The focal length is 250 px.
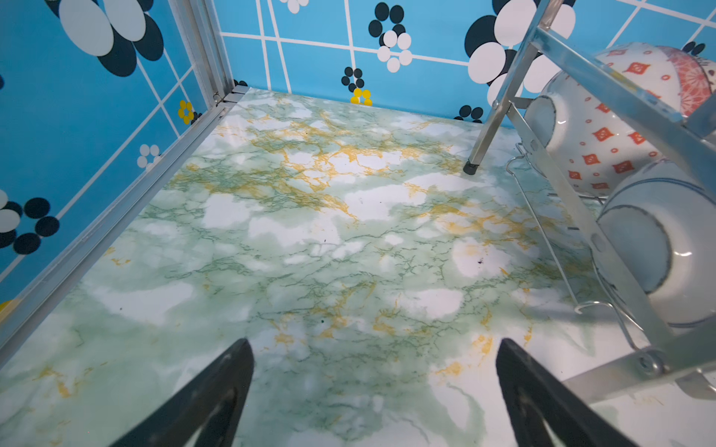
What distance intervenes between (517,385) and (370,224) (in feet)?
0.607

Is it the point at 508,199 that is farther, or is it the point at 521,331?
the point at 508,199

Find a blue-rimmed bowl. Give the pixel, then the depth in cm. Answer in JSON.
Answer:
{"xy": [651, 248], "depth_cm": 13.0}

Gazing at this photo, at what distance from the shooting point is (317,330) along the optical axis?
0.607 ft

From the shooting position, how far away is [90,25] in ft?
0.775

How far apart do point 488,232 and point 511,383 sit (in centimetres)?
20.1

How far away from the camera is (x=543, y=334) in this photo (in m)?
0.203

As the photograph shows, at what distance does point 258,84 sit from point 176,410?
18.46 inches

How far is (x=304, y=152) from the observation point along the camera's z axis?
0.318m

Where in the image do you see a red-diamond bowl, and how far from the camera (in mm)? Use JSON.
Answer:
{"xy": [593, 127], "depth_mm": 187}

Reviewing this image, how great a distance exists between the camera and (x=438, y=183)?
12.17 inches

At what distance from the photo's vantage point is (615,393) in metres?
0.137

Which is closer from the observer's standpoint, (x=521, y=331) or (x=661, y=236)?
(x=661, y=236)

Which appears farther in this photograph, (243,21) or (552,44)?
(243,21)

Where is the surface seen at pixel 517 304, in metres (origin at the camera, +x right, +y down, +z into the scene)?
(0.128, 0.077, 0.217)

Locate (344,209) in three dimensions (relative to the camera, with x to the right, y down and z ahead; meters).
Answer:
(-0.026, -0.001, 0.264)

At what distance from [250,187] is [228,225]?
0.163 ft

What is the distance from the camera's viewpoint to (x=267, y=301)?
0.194 metres

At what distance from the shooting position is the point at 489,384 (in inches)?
6.91
